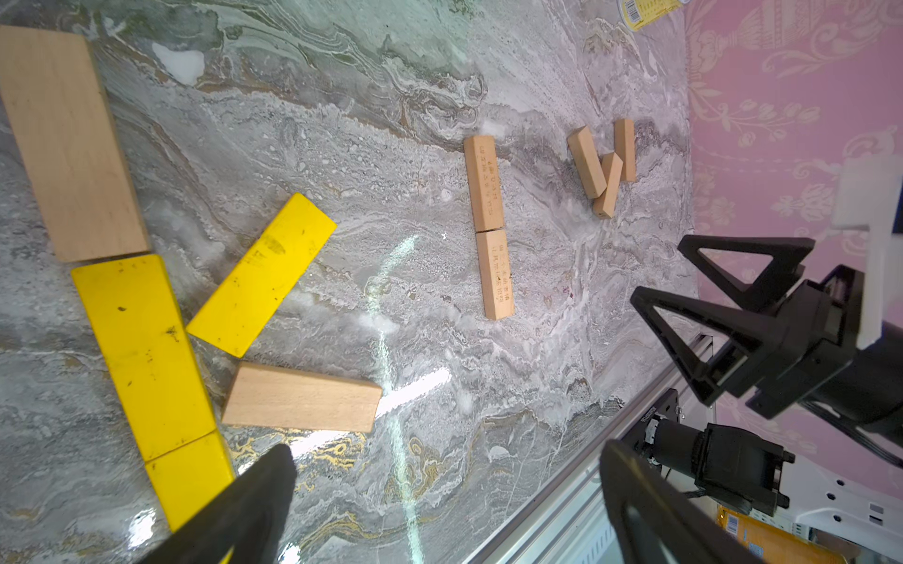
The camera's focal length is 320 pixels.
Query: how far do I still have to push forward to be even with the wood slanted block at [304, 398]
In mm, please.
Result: 78 mm
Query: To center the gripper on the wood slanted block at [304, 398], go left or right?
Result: left
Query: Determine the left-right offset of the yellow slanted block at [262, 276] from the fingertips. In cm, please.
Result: left: 10.4 cm
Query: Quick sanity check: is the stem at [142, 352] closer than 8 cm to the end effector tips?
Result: no
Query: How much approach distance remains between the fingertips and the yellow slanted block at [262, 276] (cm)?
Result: 9.6 cm
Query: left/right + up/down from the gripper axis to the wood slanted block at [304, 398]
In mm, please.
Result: left: 87 mm and down: 61 mm
